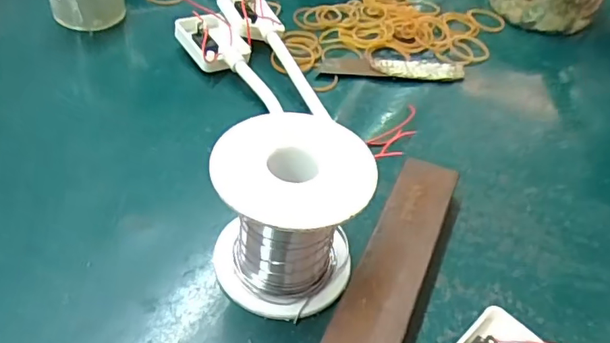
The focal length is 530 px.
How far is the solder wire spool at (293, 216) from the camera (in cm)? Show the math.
Opposite edges: (294, 112), (294, 320)
Actual span ≈ 9.0 cm
Apparent span = 320 - 112 = 208 px
Depth = focal length · actual span / apparent span = 530 · 9.0 / 208 = 22.9 cm
